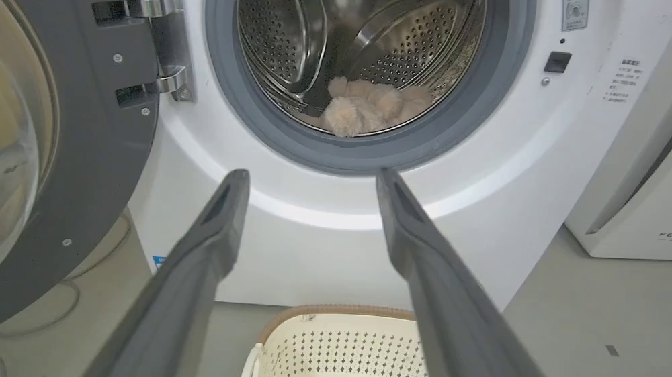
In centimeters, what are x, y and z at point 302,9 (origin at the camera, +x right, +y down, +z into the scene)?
(-7.0, -37.2, 64.5)

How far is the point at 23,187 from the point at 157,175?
0.208 meters

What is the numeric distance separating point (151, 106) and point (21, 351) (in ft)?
1.734

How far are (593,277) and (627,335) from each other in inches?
5.40

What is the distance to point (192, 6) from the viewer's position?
313 mm

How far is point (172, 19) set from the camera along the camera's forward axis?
31.2cm

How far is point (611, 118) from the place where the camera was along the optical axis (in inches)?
14.67

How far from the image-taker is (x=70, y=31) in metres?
0.236

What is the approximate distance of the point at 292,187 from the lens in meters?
0.456

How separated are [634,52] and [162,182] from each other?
560 millimetres

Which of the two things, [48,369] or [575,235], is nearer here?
[48,369]

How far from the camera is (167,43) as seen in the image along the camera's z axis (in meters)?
0.327

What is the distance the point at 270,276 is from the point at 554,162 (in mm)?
436

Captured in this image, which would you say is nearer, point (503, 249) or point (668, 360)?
point (503, 249)

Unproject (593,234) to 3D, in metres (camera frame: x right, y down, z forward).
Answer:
(0.596, 0.107, 0.786)

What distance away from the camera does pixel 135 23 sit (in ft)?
0.884

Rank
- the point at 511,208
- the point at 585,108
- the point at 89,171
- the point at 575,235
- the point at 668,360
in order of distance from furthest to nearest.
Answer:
the point at 575,235, the point at 668,360, the point at 511,208, the point at 585,108, the point at 89,171

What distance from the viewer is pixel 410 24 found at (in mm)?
669

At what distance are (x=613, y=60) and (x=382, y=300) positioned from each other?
0.462m

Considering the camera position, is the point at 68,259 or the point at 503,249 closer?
the point at 68,259

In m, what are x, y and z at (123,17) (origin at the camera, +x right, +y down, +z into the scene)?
(-0.192, -0.154, 0.270)

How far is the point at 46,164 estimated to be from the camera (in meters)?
0.265

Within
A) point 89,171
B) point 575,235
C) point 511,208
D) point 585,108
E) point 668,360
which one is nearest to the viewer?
point 89,171
